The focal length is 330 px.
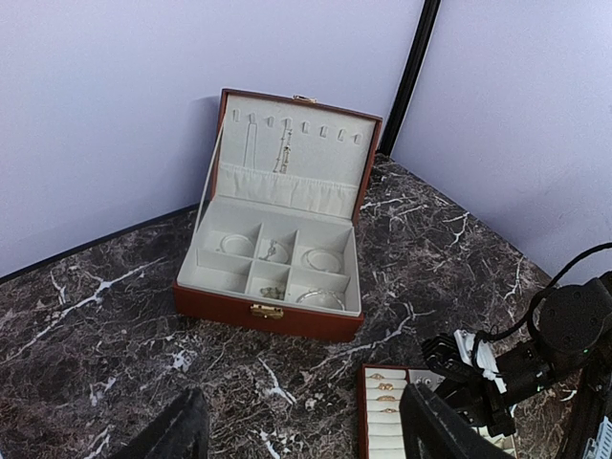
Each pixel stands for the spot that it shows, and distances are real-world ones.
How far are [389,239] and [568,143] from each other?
483 mm

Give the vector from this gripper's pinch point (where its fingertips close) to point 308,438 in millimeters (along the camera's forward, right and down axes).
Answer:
(217, 9, 172)

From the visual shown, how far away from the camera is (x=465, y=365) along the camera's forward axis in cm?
23.6

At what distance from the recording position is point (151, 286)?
422 mm

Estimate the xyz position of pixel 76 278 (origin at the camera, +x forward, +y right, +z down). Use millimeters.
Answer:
(399, -321, 69)

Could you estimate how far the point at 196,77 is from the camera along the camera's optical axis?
44.1cm

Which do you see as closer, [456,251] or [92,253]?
[92,253]

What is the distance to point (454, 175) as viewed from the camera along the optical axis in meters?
0.806

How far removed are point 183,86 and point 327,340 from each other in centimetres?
41.5

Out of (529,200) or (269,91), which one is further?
(529,200)

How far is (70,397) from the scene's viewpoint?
0.278 metres

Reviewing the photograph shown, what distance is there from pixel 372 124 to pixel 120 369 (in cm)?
46.5

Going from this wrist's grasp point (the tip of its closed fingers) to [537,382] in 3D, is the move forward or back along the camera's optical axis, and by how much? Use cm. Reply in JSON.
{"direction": "forward", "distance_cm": 13.9}

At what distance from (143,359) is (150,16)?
1.418 ft

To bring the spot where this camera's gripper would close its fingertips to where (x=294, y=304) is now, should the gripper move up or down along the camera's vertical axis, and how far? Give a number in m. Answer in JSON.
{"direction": "down", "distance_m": 0.031}

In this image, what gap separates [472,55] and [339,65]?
35.3cm

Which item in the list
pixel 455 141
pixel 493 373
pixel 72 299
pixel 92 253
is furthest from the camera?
pixel 455 141

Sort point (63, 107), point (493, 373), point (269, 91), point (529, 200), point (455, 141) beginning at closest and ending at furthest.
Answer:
point (493, 373), point (63, 107), point (269, 91), point (529, 200), point (455, 141)

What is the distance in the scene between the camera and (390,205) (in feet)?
2.236

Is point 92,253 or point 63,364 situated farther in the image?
point 92,253

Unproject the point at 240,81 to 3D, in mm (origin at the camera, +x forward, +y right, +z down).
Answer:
(499, -95, -246)

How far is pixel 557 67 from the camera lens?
1.634 feet

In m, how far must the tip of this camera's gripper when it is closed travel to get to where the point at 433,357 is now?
0.195

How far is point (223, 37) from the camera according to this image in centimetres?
42.6

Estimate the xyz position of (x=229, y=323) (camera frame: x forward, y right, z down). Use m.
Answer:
(0.402, -0.087, 0.118)

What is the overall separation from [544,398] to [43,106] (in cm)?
82.6

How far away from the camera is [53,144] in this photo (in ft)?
1.131
